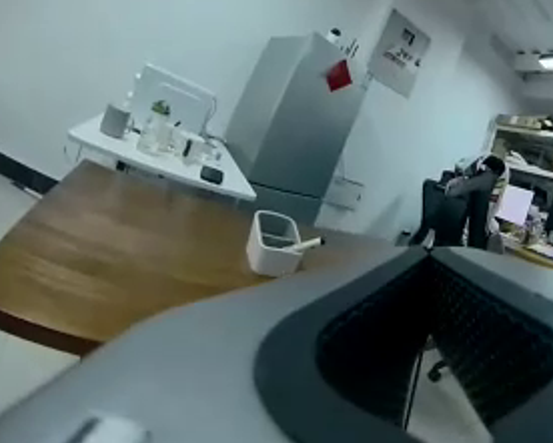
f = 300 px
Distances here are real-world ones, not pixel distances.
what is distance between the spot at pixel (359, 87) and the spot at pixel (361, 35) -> My estimate is 0.74 m.
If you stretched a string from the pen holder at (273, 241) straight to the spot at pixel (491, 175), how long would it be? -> Around 1.34 m, point to point.
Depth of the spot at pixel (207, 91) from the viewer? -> It's roughly 1.24 m from the lens.
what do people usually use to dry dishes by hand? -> a dish towel
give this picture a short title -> tilted view of an office room
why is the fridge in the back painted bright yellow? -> it's actually grey, not yellow
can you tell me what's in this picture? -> it's a tilted indoor view of a wooden table with a white cup holding a pen or marker, with a white side table, a grey fridge and a dark office chair behind it, and part of a grey device up close.
